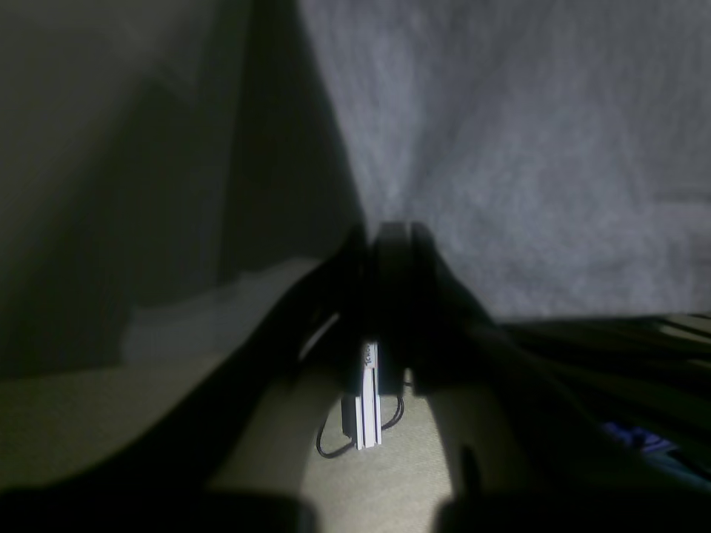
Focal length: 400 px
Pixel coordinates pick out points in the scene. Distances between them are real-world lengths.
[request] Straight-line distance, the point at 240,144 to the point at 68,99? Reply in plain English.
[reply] distance from the point at 240,144 to the point at 68,99 is roughly 4.7 cm
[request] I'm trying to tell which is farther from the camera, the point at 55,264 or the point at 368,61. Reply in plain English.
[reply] Between the point at 55,264 and the point at 368,61, the greater distance from the camera belongs to the point at 368,61.
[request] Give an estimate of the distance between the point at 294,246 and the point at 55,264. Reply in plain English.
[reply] From the point at 294,246 to the point at 55,264 it is 6.8 cm.
